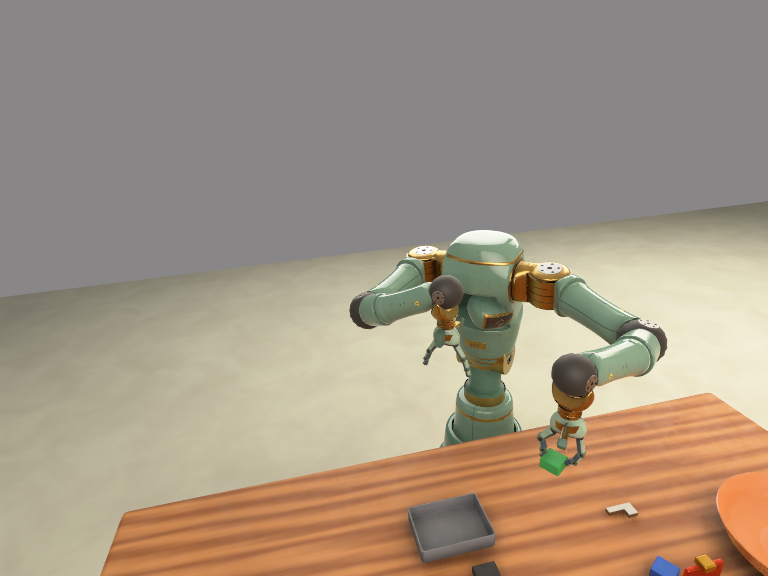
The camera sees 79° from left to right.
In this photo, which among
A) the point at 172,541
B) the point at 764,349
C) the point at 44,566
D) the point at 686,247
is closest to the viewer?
the point at 172,541

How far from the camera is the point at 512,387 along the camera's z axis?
2.651 metres

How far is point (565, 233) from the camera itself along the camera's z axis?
524.4 centimetres

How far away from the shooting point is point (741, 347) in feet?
9.481

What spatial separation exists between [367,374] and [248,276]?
2208mm

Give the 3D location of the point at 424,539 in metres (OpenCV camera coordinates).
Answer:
(0.076, 0.469, 0.868)

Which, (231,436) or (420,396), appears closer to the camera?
(231,436)

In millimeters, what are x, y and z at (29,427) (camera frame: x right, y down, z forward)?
(-1965, 773, 2578)

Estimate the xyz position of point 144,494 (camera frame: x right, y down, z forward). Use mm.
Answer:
(-1072, 925, 2083)

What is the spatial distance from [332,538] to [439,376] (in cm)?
196.0

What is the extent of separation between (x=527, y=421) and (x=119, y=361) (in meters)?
2.680

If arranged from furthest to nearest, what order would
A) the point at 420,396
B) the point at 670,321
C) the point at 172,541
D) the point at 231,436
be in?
the point at 670,321 → the point at 420,396 → the point at 231,436 → the point at 172,541

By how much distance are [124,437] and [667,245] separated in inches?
193.83

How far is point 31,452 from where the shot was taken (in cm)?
238.6

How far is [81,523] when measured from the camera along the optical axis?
1.957m

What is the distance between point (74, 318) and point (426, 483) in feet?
12.986

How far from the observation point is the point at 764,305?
11.089 feet

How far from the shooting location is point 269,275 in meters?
4.567

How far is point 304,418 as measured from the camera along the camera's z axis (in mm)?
2507

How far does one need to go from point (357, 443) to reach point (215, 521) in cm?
141.5

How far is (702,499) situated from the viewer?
0.915m

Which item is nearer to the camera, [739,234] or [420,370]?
[420,370]

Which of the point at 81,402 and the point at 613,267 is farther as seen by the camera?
the point at 613,267
